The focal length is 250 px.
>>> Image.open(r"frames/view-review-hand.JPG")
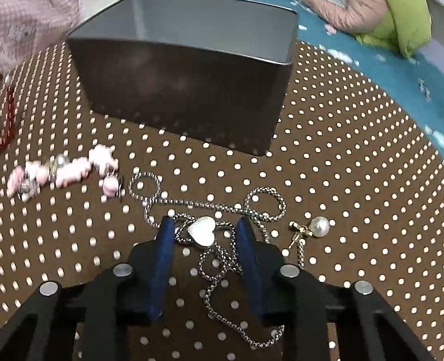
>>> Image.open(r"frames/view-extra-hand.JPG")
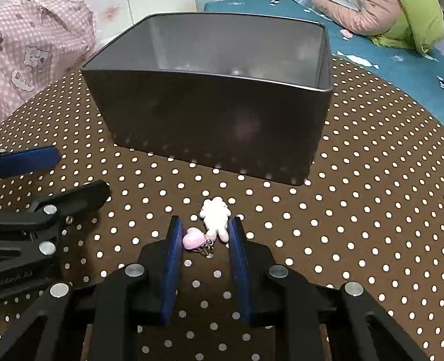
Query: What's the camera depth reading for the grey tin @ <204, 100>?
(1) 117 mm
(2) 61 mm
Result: 1
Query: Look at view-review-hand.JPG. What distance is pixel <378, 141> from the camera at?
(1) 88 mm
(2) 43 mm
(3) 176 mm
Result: 3
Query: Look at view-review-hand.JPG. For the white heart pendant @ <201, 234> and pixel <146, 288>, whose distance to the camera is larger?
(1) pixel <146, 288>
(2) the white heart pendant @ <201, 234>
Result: 2
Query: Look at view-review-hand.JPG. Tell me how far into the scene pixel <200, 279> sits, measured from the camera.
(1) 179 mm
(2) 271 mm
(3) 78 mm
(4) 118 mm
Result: 4
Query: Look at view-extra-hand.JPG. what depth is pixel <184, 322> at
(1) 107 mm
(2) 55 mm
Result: 1
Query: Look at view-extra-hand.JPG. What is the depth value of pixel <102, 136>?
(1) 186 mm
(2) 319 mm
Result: 1
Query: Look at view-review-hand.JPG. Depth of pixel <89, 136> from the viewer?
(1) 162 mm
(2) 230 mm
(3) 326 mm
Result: 1
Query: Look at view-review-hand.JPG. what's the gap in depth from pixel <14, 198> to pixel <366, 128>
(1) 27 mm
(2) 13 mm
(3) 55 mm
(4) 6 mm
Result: 3
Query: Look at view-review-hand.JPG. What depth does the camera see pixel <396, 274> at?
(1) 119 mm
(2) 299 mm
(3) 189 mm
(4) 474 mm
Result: 1
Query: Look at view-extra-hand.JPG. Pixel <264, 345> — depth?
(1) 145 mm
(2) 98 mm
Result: 2
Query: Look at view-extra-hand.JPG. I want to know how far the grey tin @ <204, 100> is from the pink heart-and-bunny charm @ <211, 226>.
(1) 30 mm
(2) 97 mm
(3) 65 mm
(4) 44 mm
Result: 3
